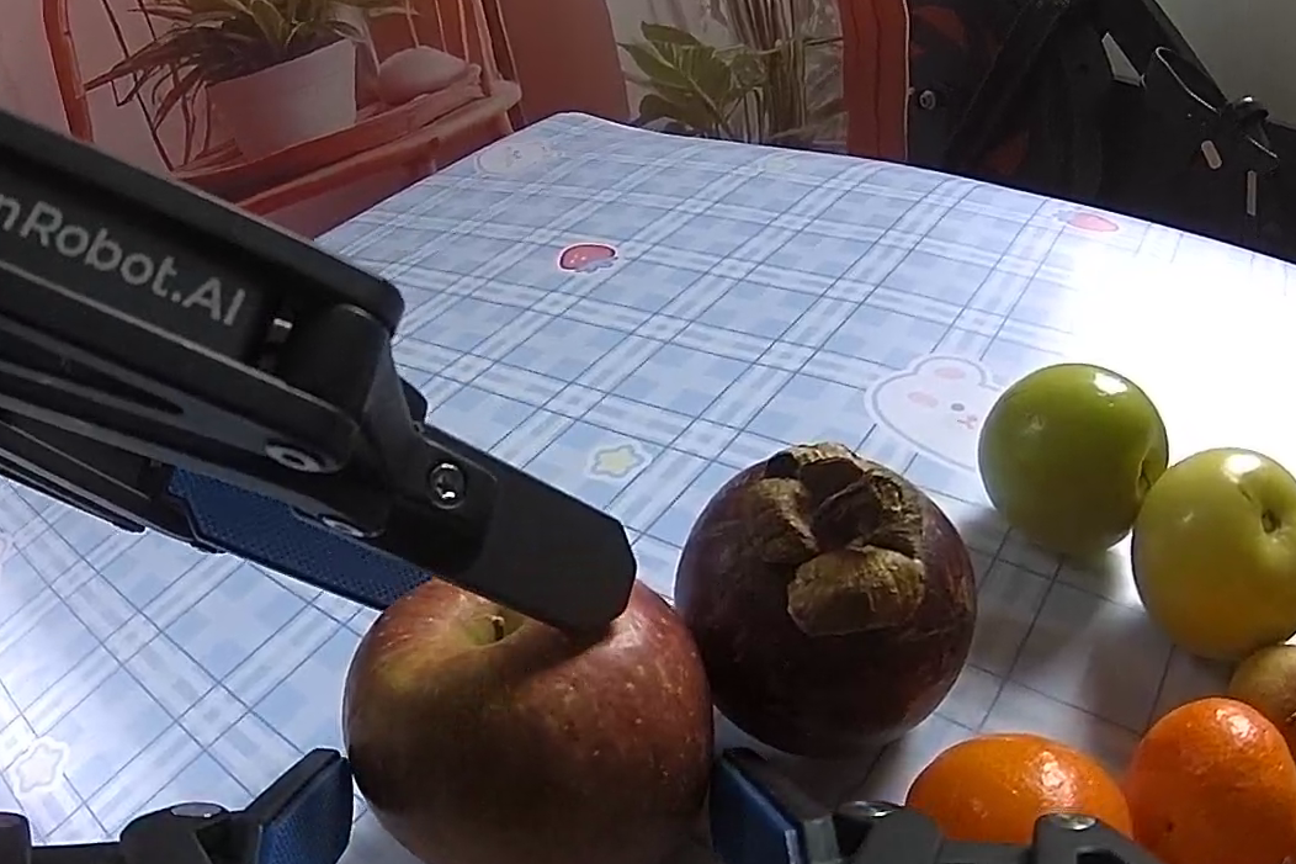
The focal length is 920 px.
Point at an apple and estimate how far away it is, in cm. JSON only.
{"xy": [526, 738], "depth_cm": 11.8}
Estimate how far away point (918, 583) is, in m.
0.144
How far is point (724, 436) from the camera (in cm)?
26.3
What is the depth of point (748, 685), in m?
0.159
